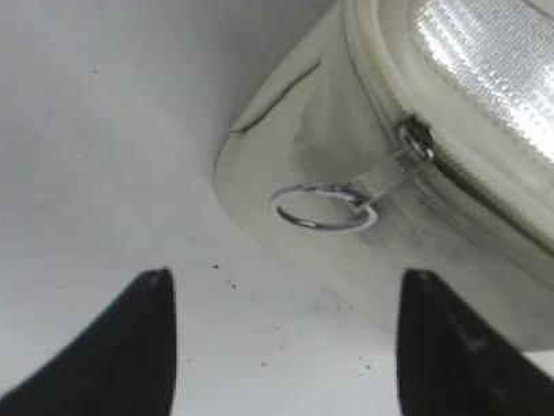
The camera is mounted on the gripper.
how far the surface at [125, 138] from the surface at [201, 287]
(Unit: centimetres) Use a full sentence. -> The real-world distance between the surface at [125, 138] and the surface at [201, 287] is approximately 7.1 centimeters.
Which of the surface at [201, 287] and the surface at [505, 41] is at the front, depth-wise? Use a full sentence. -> Out of the surface at [201, 287] and the surface at [505, 41], closest to the camera is the surface at [505, 41].
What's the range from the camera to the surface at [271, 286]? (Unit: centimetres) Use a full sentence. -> The camera sees the surface at [271, 286] at a depth of 29.4 centimeters.
